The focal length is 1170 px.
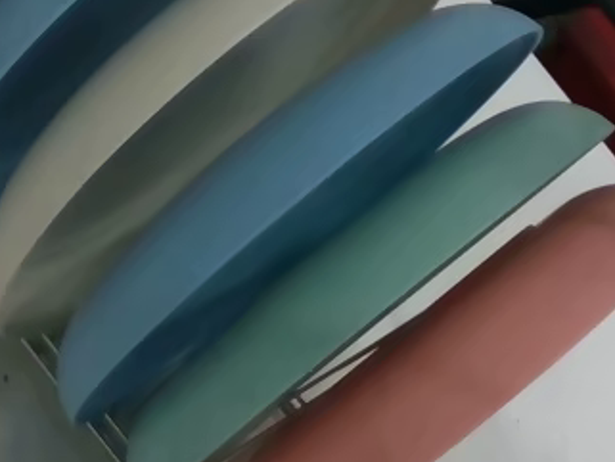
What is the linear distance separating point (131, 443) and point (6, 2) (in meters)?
0.14

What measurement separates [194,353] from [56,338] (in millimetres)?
84

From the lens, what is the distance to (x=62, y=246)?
34.5cm

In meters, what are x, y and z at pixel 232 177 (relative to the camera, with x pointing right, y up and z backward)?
(-0.019, 0.013, -0.292)

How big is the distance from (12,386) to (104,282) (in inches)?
3.87

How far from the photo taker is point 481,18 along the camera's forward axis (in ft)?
1.01

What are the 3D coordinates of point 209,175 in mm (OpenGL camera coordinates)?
(-25, 14, -299)

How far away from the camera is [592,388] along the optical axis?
1.976 feet

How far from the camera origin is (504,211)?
29.1cm

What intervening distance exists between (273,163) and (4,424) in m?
0.16

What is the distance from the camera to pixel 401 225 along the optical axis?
11.54 inches

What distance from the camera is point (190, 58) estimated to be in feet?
0.93

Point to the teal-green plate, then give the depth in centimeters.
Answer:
(376, 290), 28.6 centimeters

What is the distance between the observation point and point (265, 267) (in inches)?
12.21

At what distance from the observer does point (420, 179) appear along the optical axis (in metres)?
0.31
